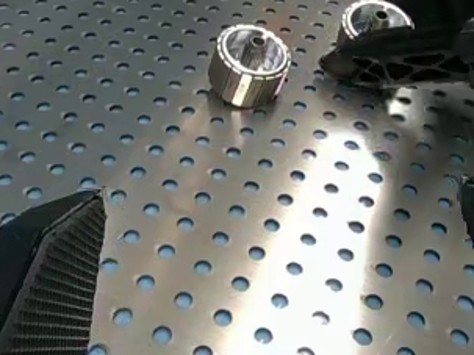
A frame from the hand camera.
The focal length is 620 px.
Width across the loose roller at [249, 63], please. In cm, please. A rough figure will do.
3
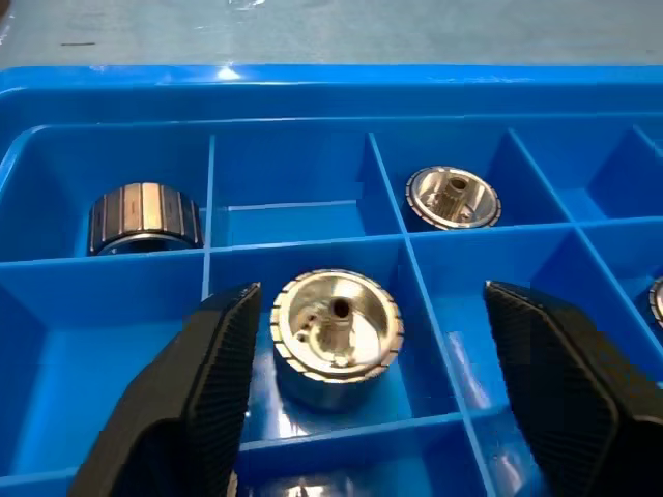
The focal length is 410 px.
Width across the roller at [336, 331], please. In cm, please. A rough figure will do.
4
